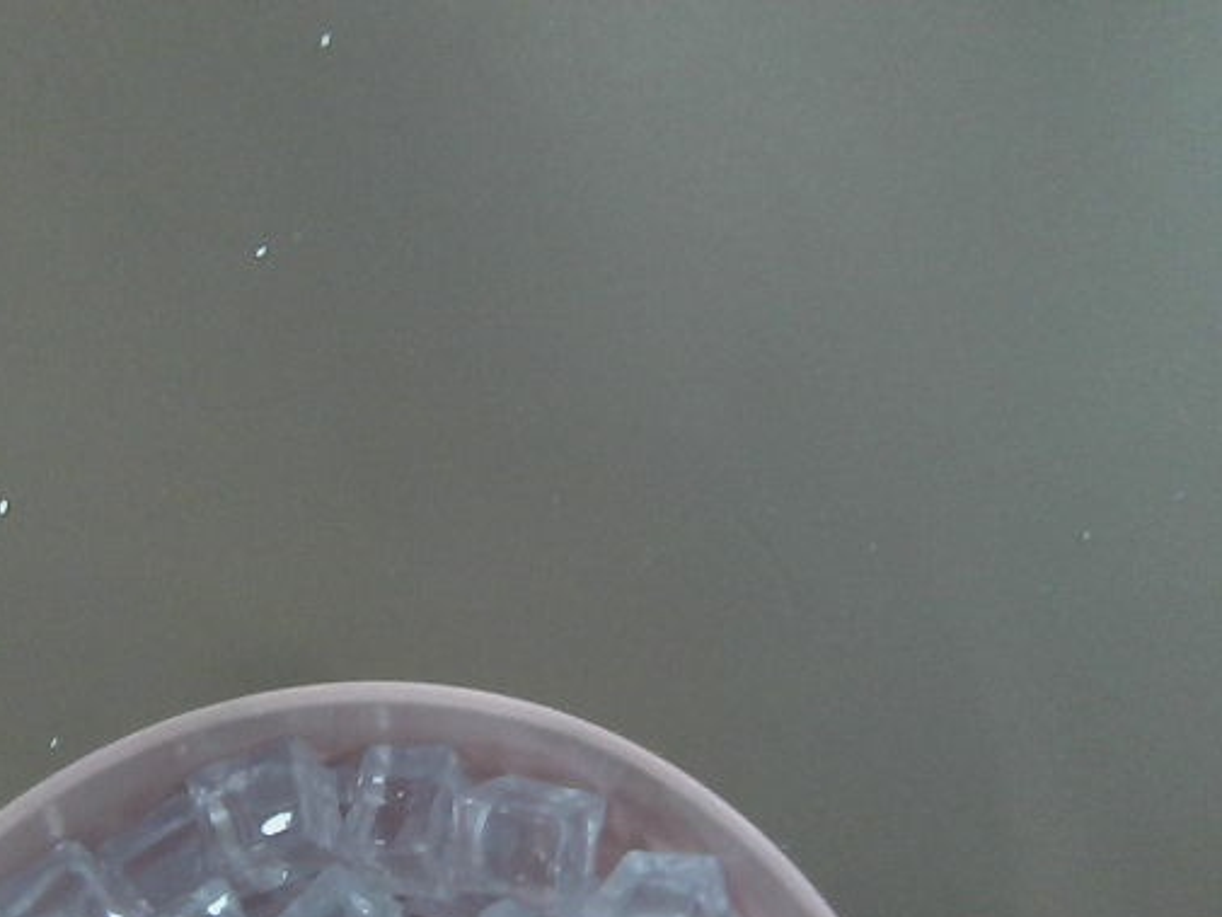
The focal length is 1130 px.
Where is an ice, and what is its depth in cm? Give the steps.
Position in the image: (526, 835)
Edge pixels: (456, 825), (594, 851)
Apparent size = √((594 − 456)² + (851 − 825)²) = 140 px
Physical size ≈ 2.7 cm
Depth = focal length × physical size ÷ apparent size = 1130 × 2.7 ÷ 140 = 21.8 cm
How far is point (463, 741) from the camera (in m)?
0.211
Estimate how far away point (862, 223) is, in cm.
32.8
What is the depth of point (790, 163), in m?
0.329
